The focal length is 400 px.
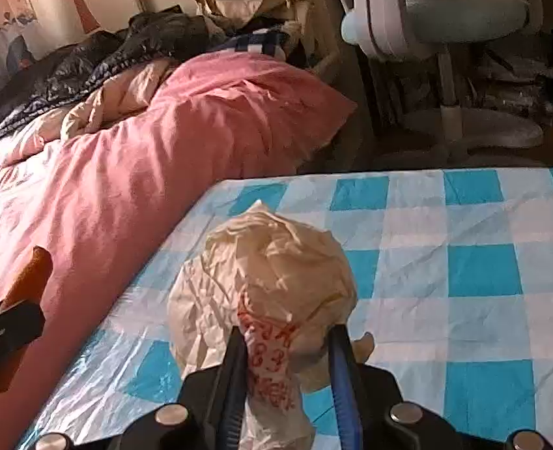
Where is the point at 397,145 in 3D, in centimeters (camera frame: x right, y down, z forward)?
(38.1, -25.6, 122.0)

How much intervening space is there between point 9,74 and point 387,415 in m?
1.721

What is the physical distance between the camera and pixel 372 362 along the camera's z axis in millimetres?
241

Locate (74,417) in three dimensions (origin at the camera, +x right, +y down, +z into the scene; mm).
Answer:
(-161, 149, 261)

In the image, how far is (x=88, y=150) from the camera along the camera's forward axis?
61.9 cm

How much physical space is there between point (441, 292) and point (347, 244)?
3.88 inches

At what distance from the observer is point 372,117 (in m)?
1.278

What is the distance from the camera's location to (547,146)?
3.609 ft

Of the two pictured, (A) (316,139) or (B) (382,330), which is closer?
(B) (382,330)

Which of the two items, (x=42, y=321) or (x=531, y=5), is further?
(x=531, y=5)

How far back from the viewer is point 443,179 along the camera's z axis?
0.376 meters

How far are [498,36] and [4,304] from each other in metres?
0.782

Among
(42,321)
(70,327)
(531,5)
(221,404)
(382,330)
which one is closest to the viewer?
(221,404)

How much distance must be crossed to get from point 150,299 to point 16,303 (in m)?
0.208

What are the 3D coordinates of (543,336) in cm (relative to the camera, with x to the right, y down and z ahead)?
(17.1, 6.9, 20.8)

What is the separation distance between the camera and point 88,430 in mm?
249

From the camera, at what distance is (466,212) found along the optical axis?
0.326 metres

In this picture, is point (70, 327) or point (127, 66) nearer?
point (70, 327)

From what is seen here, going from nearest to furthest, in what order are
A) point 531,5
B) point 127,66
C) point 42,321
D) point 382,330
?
point 42,321 < point 382,330 < point 531,5 < point 127,66

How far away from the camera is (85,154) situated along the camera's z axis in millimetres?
609

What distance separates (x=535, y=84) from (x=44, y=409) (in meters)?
1.621

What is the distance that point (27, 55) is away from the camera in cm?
130.8

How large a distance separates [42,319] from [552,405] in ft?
0.884
